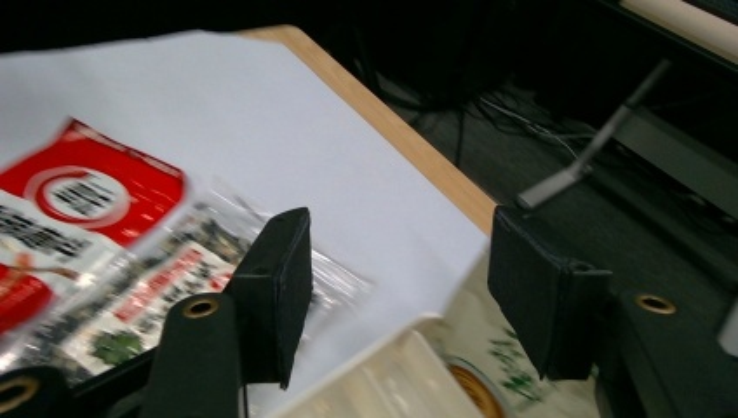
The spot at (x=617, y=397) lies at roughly 6 cm from the camera.
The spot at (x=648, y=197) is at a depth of 172 cm.
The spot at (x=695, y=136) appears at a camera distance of 150 cm.
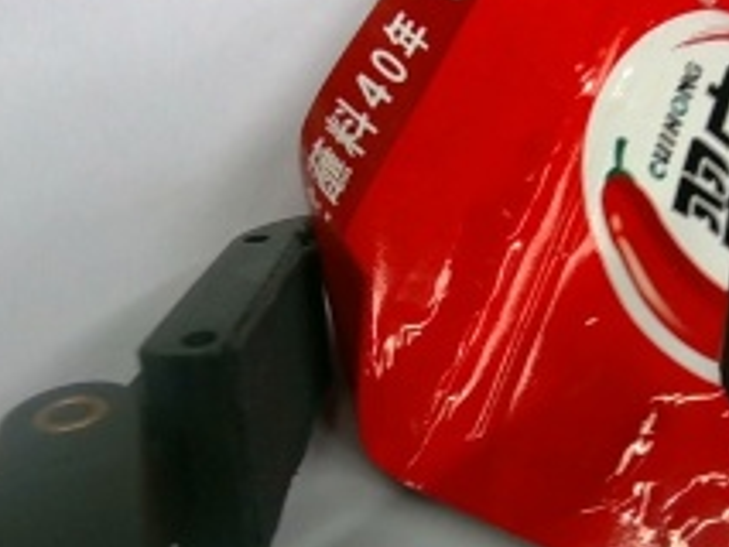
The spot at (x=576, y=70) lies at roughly 14 cm from the camera.
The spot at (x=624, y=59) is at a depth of 14 cm.
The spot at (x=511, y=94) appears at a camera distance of 13 cm.
